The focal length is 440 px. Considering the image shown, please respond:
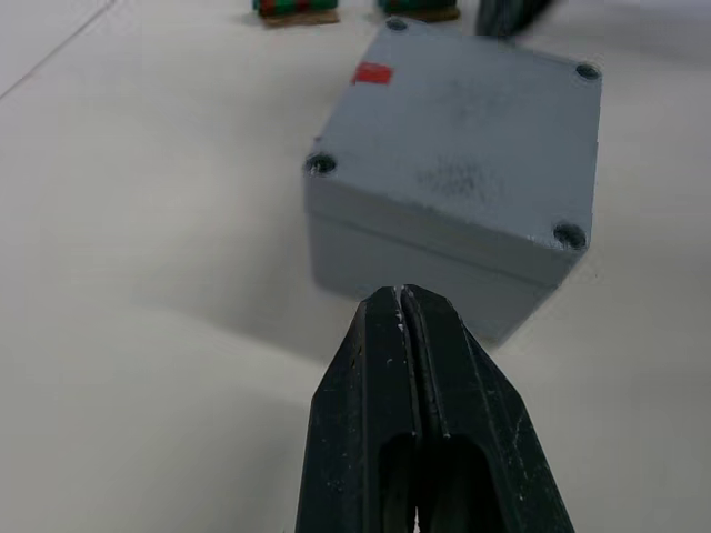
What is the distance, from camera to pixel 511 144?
0.118 meters

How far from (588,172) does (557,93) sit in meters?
0.034

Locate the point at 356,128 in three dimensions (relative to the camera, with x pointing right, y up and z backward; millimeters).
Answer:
(0, 37, -117)

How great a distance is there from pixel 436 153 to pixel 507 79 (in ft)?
0.147

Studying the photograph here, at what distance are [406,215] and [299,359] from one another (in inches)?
2.57

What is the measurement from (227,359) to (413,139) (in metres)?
0.092

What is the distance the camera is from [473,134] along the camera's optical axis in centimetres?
11.9

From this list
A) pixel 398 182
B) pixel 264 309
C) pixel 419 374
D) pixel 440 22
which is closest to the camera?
pixel 419 374

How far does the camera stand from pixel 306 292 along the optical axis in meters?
0.159

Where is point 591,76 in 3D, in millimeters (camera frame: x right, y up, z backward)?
(79, 63, -143)

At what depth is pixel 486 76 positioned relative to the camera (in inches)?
5.31

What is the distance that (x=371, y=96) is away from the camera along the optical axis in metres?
0.126

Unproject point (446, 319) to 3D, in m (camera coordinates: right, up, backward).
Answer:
(0.015, -0.009, -0.074)

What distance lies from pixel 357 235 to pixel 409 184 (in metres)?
0.023

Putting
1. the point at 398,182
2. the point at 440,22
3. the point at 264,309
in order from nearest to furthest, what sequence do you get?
the point at 398,182 → the point at 264,309 → the point at 440,22

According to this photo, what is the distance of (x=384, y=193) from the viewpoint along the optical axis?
0.105m

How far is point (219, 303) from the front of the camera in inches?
6.16

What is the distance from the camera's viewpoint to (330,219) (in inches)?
4.69

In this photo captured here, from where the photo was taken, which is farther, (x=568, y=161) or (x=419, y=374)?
(x=568, y=161)

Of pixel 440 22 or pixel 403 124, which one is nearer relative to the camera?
pixel 403 124

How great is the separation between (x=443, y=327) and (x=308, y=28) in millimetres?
241

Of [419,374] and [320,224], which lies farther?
[320,224]

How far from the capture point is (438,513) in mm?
62
